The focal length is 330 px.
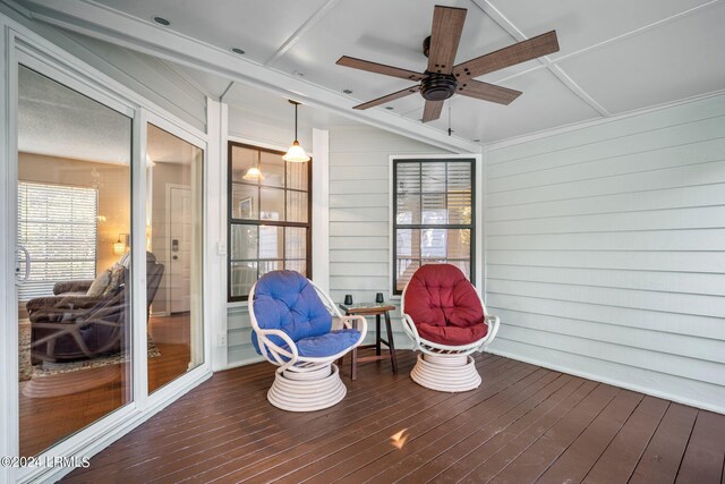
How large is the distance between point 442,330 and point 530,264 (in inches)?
58.2

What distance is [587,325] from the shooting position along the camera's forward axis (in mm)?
3338

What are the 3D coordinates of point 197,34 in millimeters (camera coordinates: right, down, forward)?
(-1029, -1294, 2070)

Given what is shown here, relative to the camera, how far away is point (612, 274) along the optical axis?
319cm

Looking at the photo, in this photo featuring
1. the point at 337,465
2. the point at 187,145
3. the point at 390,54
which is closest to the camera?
the point at 337,465

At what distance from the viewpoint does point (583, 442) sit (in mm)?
2191

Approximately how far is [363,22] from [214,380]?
10.3ft

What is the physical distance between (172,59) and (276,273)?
1835mm

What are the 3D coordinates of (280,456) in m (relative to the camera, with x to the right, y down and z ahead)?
(-0.50, 1.29, 2.00)

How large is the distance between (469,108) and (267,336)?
273 centimetres

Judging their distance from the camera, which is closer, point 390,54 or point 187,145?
point 390,54

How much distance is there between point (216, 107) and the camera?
3.24 metres

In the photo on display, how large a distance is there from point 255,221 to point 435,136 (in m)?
2.21

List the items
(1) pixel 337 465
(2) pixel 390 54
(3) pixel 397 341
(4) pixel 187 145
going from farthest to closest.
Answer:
(3) pixel 397 341 > (4) pixel 187 145 > (2) pixel 390 54 > (1) pixel 337 465

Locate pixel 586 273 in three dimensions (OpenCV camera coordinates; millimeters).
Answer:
(2262, 321, 3352)

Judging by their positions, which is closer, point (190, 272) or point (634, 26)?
point (634, 26)

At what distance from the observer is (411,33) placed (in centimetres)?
204

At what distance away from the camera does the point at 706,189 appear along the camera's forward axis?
272cm

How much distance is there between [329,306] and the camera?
355 cm

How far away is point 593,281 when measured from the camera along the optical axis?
330 cm

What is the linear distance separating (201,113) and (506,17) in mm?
2624

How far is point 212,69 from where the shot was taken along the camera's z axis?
7.56 ft
